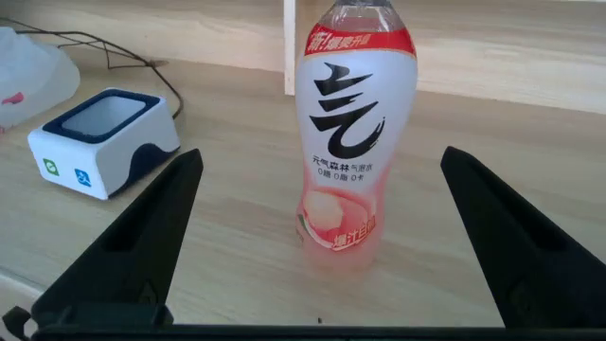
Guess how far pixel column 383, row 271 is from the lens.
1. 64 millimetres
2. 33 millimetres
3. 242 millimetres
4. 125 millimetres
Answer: 3
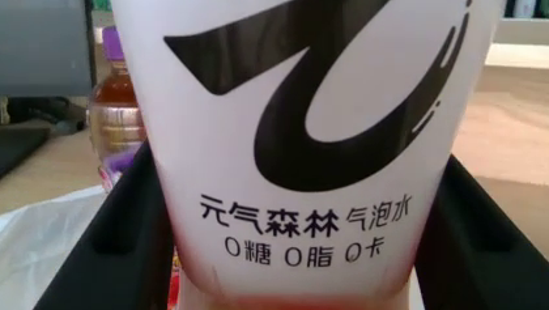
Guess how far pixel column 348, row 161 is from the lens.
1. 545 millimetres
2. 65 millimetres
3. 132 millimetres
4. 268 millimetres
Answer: 2
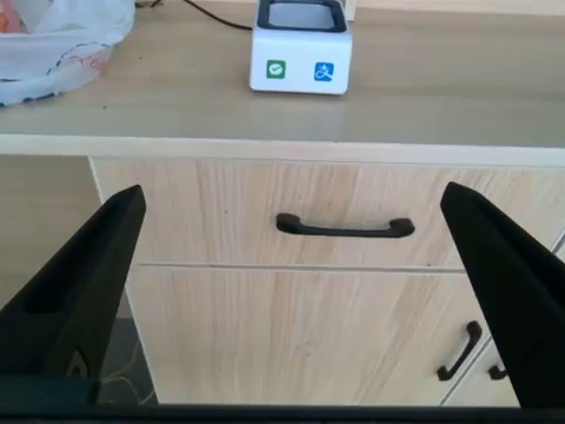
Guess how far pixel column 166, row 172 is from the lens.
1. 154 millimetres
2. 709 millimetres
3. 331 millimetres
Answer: 3
